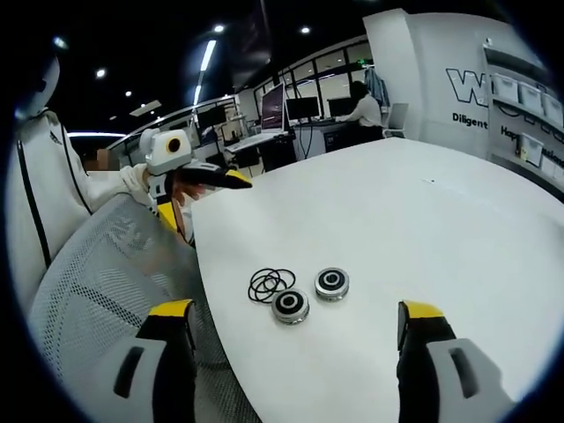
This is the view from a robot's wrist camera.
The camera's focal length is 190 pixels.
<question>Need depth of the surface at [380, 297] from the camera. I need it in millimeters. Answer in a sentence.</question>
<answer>Measured from the camera, the surface at [380, 297] is 188mm away.</answer>
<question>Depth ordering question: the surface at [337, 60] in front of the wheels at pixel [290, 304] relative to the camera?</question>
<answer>no</answer>
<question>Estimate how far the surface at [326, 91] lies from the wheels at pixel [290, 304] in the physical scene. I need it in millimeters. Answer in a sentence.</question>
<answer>The 3D distance between the wheels at pixel [290, 304] and the surface at [326, 91] comes to 4390mm.</answer>
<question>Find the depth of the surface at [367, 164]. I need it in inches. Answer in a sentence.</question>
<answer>In camera coordinates, the surface at [367, 164] has a depth of 23.2in.</answer>
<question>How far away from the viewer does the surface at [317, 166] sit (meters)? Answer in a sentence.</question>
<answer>Seen from the camera, the surface at [317, 166] lies at a depth of 0.638m.</answer>
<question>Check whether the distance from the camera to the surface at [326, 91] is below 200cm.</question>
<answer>no</answer>
